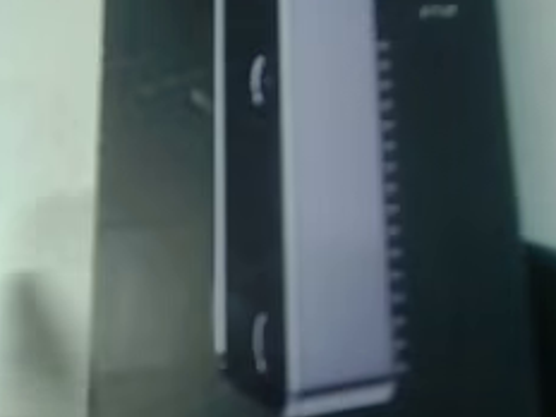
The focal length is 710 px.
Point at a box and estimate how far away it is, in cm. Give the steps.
Position in the image: (310, 281)
Edges: (102, 143), (501, 106)
Apparent size = √((501 − 102)² + (143 − 106)²) = 401 px
True size ≈ 5.5 cm
Distance from the camera = focal length × true size / apparent size = 710 × 5.5 / 401 = 9.7 cm
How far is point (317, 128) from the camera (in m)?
0.097
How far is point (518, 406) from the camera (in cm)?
8.3
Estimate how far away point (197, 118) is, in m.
0.099
